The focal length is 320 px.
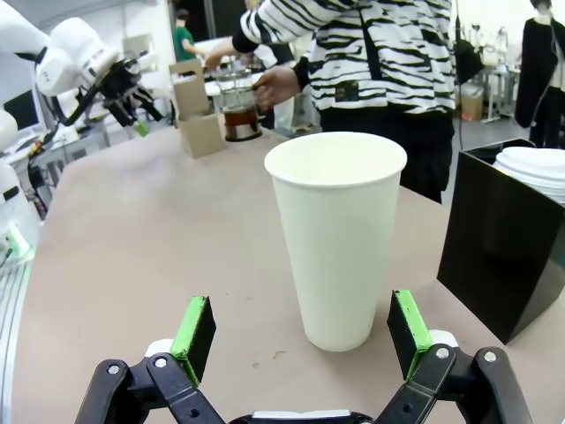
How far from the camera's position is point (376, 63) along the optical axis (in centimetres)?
51.4

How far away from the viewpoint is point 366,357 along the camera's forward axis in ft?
0.81

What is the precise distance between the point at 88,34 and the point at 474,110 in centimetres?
472.2

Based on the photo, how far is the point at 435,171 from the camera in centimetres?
61.2

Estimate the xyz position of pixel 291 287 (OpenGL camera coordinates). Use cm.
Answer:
(1.0, -7.1, -33.2)

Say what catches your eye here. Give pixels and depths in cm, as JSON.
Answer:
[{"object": "cup", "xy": [335, 230], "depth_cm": 17.9}]

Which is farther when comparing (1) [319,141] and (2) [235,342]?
(2) [235,342]

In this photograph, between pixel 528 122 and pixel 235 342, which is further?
pixel 528 122

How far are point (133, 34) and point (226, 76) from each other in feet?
19.75

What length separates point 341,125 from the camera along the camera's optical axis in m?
0.61

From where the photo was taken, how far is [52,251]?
448 millimetres

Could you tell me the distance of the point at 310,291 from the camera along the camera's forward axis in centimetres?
22.1

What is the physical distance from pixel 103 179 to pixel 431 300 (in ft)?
2.42

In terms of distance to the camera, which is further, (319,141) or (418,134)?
(418,134)

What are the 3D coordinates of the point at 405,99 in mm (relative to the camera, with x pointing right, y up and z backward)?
(221, 216, -523)

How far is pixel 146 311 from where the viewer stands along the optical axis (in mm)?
320

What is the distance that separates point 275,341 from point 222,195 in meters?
0.32

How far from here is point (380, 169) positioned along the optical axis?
0.21 metres
